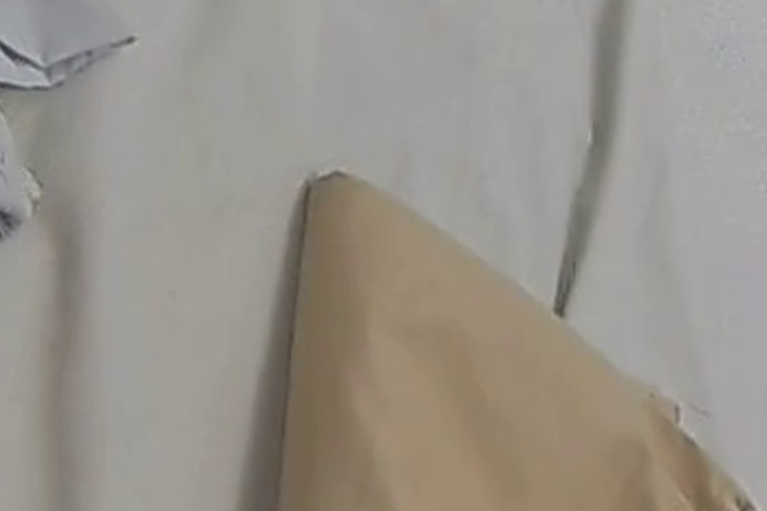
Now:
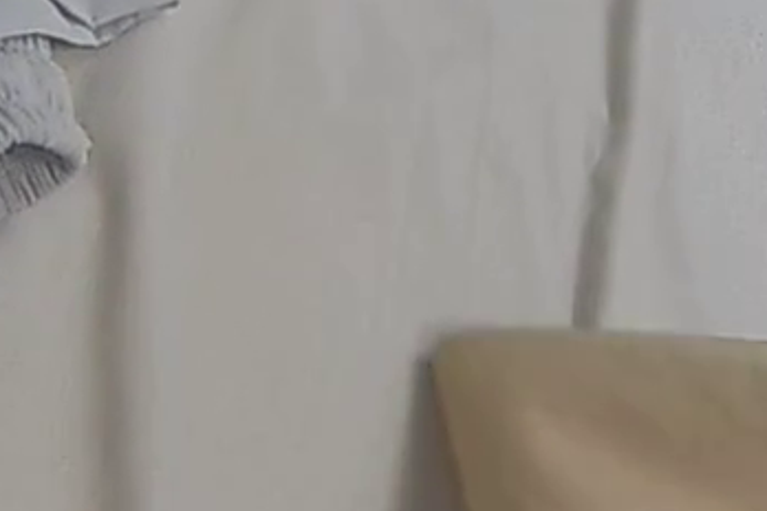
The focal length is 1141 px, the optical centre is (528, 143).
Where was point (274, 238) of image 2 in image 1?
[238, 285]
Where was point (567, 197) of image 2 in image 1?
[550, 227]
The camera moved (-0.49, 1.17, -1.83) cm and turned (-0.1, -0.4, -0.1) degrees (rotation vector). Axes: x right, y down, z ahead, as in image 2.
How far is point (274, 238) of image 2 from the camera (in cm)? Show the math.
In image 1: (238, 285)
Lens distortion: small
With the camera's turn undone = (238, 285) rotated by (0.1, 0.4, 0.1) degrees = (246, 282)
Parallax in y = 282 - 238 = 44 px
Pixels from centre = 282 - 143 = 139 px
Depth = (focal length · move down - pixels from centre · move ahead) / parallax = (1141 · 1.17 - 139 · (-1.83)) / 44 = (1334.97 - (-254.37)) / 44 = 1589.34 / 44 = 36.1 cm
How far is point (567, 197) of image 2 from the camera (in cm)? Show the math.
In image 1: (550, 227)
Lens distortion: small
With the camera's turn undone = (550, 227) rotated by (0.1, 0.4, 0.1) degrees = (558, 225)
Parallax in y = 225 - 197 = 28 px
Pixels from centre = 225 - 143 = 82 px
Depth = (focal length · move down - pixels from centre · move ahead) / parallax = (1141 · 1.17 - 82 · (-1.83)) / 28 = (1334.97 - (-150.06)) / 28 = 1485.03 / 28 = 53.0 cm
